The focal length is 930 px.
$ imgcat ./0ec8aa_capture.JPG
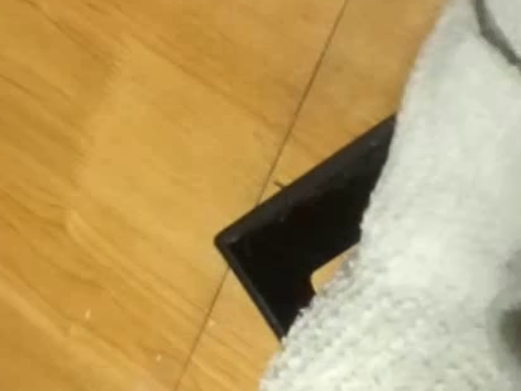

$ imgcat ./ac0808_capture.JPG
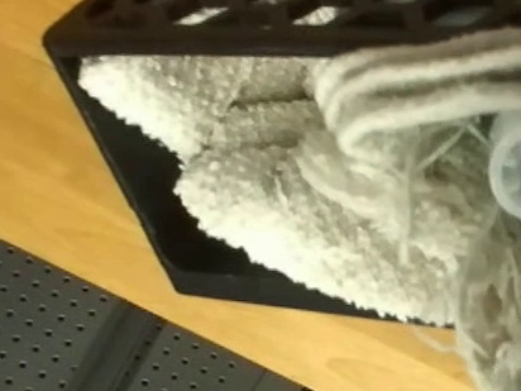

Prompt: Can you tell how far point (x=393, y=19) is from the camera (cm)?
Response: About 19.0 cm

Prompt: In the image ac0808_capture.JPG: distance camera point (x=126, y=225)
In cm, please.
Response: About 51.0 cm

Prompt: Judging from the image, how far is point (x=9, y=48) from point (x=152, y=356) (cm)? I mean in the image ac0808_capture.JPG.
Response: About 81.2 cm

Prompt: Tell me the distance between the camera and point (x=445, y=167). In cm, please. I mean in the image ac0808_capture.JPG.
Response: About 17.7 cm

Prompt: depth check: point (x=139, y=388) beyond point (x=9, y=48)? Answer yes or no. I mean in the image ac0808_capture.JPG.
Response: Yes

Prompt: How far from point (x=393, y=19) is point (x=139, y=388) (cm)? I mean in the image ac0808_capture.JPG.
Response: About 105.1 cm

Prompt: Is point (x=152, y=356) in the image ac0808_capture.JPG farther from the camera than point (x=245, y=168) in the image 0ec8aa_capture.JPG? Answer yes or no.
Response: Yes

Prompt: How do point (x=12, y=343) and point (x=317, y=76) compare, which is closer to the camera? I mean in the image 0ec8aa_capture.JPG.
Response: Point (x=317, y=76)

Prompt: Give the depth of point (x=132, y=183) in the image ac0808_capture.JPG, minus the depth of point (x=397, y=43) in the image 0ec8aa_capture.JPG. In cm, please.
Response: -9.4 cm

